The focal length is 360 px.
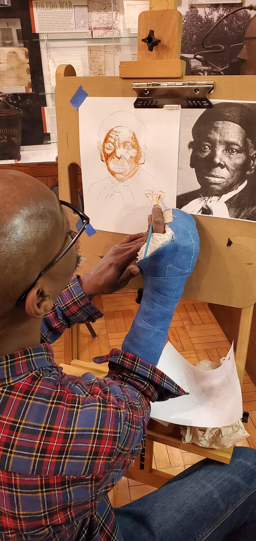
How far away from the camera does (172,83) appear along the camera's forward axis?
32.2 inches

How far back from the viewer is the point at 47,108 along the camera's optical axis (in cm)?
210

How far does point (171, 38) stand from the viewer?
2.60ft

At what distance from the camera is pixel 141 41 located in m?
0.81

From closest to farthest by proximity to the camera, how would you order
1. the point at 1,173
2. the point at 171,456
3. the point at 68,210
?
the point at 1,173 < the point at 68,210 < the point at 171,456

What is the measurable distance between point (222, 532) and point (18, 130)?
204cm

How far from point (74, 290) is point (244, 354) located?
1.62 ft

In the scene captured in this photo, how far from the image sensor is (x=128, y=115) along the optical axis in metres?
0.90

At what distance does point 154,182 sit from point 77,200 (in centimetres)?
27

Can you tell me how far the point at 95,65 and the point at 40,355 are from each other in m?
1.96

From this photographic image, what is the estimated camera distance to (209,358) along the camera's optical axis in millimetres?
1840

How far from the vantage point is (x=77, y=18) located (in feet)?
6.26

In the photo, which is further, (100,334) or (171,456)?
(100,334)

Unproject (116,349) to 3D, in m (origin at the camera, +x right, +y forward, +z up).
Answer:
(-0.02, 0.74, -0.16)

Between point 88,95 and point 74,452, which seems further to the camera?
point 88,95

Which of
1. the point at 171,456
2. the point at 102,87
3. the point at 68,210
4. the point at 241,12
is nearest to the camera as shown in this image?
the point at 68,210

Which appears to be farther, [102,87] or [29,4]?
[29,4]

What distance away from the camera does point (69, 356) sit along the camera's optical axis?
1.25 meters

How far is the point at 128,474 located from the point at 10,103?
6.50 ft

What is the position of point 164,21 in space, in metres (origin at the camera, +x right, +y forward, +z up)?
(0.08, 0.78, 0.55)

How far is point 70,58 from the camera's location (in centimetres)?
201

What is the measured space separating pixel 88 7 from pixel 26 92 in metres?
0.55

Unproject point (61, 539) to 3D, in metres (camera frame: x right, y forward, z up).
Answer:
(-0.10, 0.56, -0.42)
